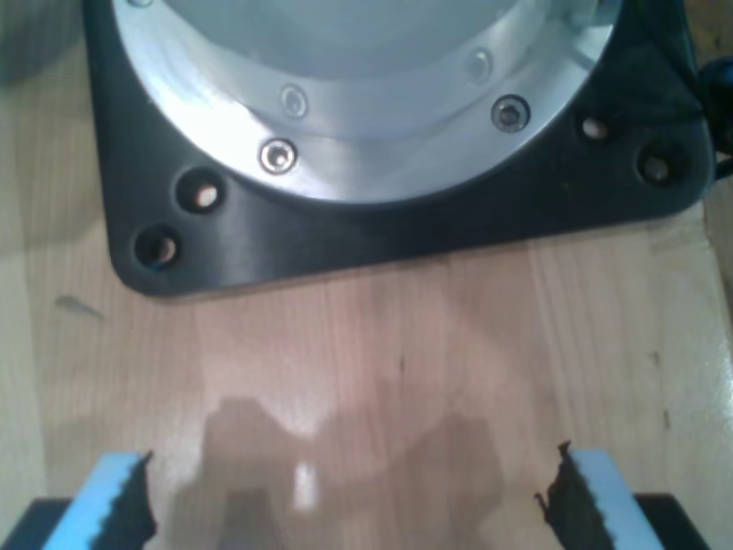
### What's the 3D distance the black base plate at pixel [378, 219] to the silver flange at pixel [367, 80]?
distance from the black base plate at pixel [378, 219] to the silver flange at pixel [367, 80] is roughly 0.054 m

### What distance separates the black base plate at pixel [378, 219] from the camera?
In camera coordinates, the black base plate at pixel [378, 219] has a depth of 0.158 m.

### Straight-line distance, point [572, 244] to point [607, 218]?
The direct distance between point [572, 244] and point [607, 218] works out to 0.010 m.

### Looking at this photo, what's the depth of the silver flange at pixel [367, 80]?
The distance between the lens and the silver flange at pixel [367, 80] is 0.106 m.

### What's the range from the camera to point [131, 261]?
Relative to the camera, point [131, 261] sits at a depth of 0.173 m.

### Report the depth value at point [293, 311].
The photo places point [293, 311] at a depth of 0.174 m.

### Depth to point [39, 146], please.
The scene depth at point [39, 146] is 0.184 m.

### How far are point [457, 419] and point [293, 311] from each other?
Measured point to point, point [457, 419] and point [293, 311] are 0.048 m apart.

